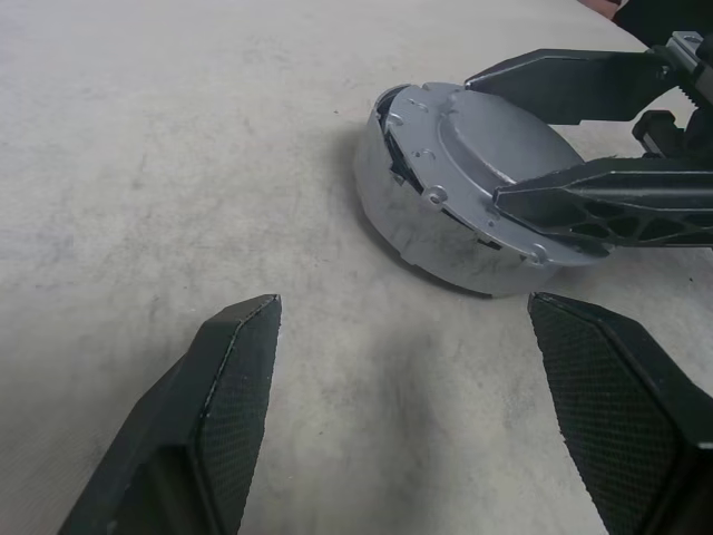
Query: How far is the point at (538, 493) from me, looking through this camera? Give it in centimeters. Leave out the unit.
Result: 11.5
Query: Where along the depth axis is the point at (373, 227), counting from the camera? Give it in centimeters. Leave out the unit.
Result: 15.6
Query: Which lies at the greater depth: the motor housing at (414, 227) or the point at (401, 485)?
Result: motor housing at (414, 227)
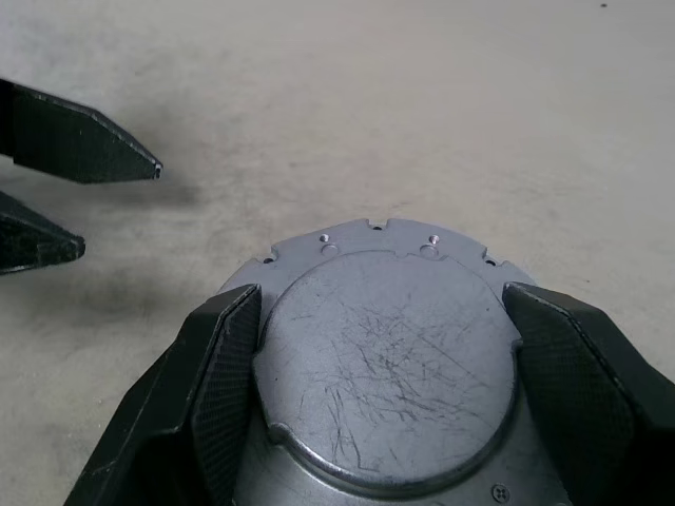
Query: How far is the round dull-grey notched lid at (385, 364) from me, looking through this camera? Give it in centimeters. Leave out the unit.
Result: 8.8
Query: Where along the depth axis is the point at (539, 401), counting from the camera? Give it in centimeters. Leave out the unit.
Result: 8.3
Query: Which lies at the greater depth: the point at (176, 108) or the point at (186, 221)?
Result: point at (176, 108)
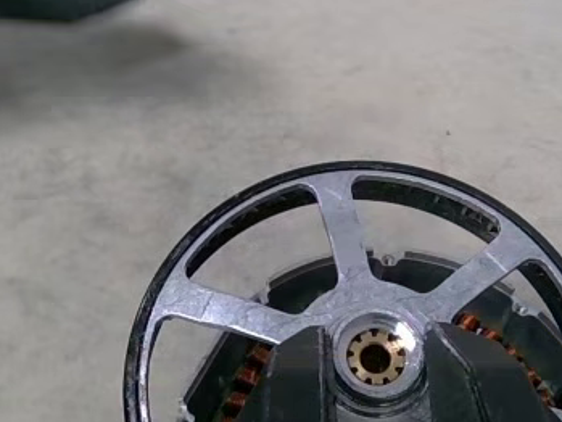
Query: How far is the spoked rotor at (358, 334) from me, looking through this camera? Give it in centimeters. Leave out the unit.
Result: 9.8
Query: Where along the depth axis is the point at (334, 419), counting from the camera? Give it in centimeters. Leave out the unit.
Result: 7.1
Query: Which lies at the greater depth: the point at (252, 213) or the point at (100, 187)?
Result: point at (100, 187)
